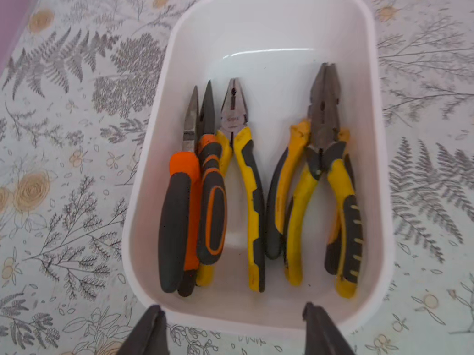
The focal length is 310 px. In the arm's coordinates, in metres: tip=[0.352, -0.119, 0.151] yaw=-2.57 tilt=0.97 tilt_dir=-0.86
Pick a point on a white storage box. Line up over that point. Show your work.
White storage box: at (271, 19)
Where the gripper would land: (282, 315)
Gap right in the image ≈ 0.008 m (measured in the arm's xy plane; from this camera angle, the point appears left of the landing spot)
Gap up in the image ≈ 0.223 m
Image right, in the arm's axes = (cos(yaw), sin(yaw)) = (cos(-2.57), sin(-2.57)) = (-0.841, -0.541)
Image up, in the arm's axes = (-sin(yaw), cos(yaw)) = (0.541, -0.841)
Move = gap right · image right + gap up · image up = 0.008 · (-0.841, -0.541) + 0.223 · (0.541, -0.841) = (0.114, -0.192) m
New position = tip + move = (0.352, -0.119) + (0.114, -0.192) = (0.466, -0.311) m
Distance to move = √(0.114² + (-0.192)²) = 0.223 m
Lined up to begin with (within 0.02 m)? 0.223 ≥ 0.02, so no
